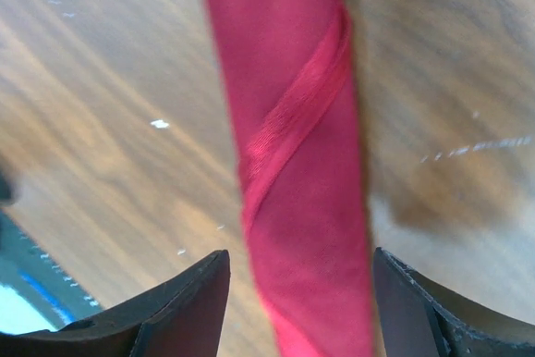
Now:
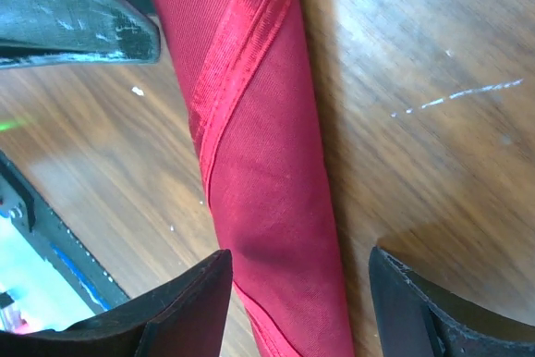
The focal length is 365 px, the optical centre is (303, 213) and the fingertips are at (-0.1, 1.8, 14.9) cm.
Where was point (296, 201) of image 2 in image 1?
[332, 229]
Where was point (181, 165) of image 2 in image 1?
[201, 193]
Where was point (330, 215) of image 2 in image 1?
[362, 241]
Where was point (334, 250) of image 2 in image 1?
[364, 268]
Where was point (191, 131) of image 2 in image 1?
[241, 170]
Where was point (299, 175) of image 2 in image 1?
[338, 209]
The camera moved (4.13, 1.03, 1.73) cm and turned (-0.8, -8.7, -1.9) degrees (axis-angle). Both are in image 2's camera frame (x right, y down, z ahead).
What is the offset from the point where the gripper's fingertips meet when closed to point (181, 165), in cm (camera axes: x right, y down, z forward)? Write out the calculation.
In image 1: (201, 193)
Lens distortion: small
Without the rotation = (201, 193) rotated by (0.8, 8.7, 1.9) degrees = (259, 186)
Shift in x = 259 - 181 = 78 px
Pixels from centre = 259 - 303 = -44 px
Depth = (focal length × move right - pixels from centre × move ahead) / shift = (365 × 4.13 - (-44) × 1.73) / 78 = (1507.45 - (-76.12)) / 78 = 1583.57 / 78 = 20.3 cm
Right of the camera = (x - centre x) × depth / focal length = (181 - 303) × 20.3 / 365 = -6.8 cm
Down from the camera = (y - centre y) × depth / focal length = (165 - 213) × 20.3 / 365 = -2.7 cm
From the fingertips = (right, down, depth) - fingertips = (-6.8, -2.7, 20.3) - (-0.1, 1.8, 14.9) = (-6.7, -4.5, 5.4) cm
Between the fingers? no
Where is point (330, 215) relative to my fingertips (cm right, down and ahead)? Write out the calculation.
In image 1: (362, 241)
Lens distortion: small
Without the rotation = (362, 241) rotated by (0.8, 8.7, 1.9) degrees = (420, 240)
Shift in x = 420 - 330 = 90 px
Pixels from centre = 420 - 303 = 117 px
Depth = (focal length × move right - pixels from centre × move ahead) / shift = (365 × 4.13 - 117 × 1.73) / 90 = (1507.45 - 202.41) / 90 = 1305.04 / 90 = 14.5 cm
Right of the camera = (x - centre x) × depth / focal length = (330 - 303) × 14.5 / 365 = 1.1 cm
Down from the camera = (y - centre y) × depth / focal length = (215 - 213) × 14.5 / 365 = 0.1 cm
From the fingertips = (right, down, depth) - fingertips = (1.1, 0.1, 14.5) - (-0.1, 1.8, 14.9) = (1.2, -1.7, -0.4) cm
Between the fingers? maybe
